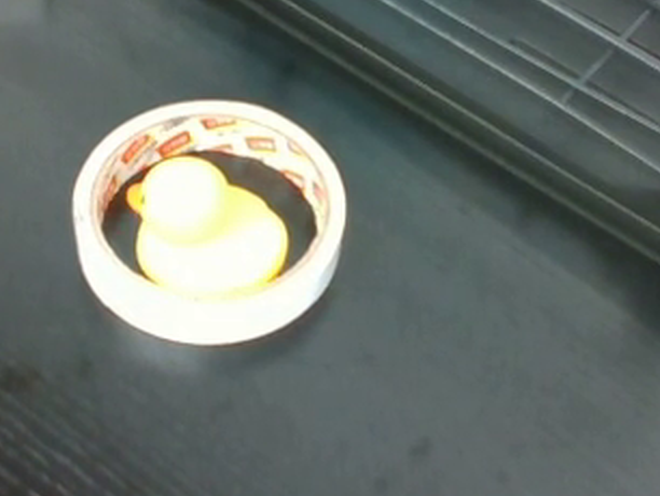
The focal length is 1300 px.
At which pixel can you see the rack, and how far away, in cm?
(630, 80), 51.8 cm

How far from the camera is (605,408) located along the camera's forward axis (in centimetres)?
44.2

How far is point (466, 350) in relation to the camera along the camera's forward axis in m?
0.451

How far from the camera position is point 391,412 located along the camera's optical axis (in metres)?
0.434

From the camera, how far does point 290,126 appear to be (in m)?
0.480

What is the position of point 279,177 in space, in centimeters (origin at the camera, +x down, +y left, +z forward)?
(-2.6, 1.9, 48.8)

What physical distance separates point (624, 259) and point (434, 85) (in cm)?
9.9

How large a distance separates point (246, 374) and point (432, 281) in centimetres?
7.7

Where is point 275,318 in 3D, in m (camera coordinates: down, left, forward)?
(0.024, 0.019, 0.444)

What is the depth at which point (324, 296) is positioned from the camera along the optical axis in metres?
0.458

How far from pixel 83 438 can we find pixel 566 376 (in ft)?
0.533

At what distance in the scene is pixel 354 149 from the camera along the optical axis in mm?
500

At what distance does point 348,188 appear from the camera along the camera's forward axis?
0.488m

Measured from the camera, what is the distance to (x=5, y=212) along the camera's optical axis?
467 millimetres

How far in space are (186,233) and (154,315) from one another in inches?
1.19

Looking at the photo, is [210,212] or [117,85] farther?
[117,85]
